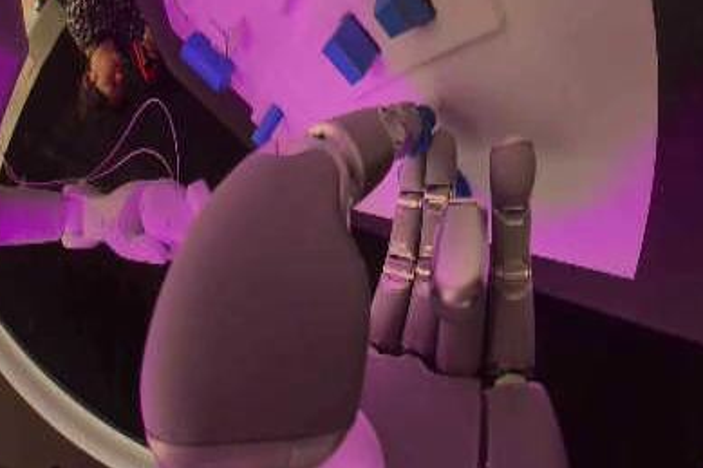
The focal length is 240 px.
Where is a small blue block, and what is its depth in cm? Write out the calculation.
Pixel: (351, 47)
Edges: (337, 32), (368, 69)
Span in pixels = √((368 - 337)² + (69 - 32)²) = 48 px
True span ≈ 2.0 cm
Depth = focal length × true span / span in pixels = 240 × 2.0 / 48 = 10.0 cm
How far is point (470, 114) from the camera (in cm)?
11.2
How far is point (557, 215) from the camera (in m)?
0.118
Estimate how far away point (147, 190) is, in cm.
30.6
